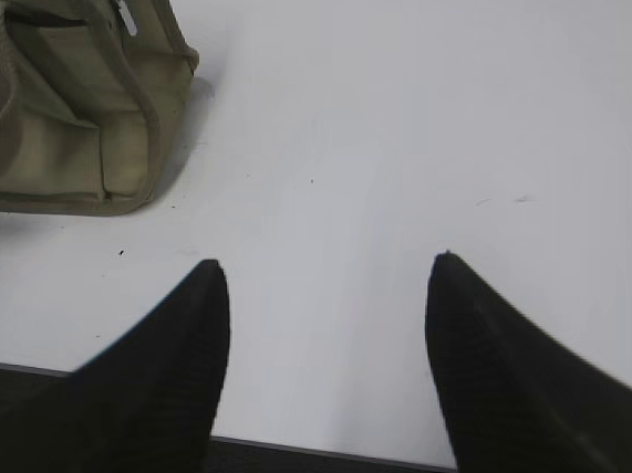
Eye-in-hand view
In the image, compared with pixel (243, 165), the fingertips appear lower.
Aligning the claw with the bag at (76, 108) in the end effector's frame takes 170 millimeters to the left and 34 millimeters down.
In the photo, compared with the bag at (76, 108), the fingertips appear lower.
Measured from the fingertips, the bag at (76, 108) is 323 millimeters away.
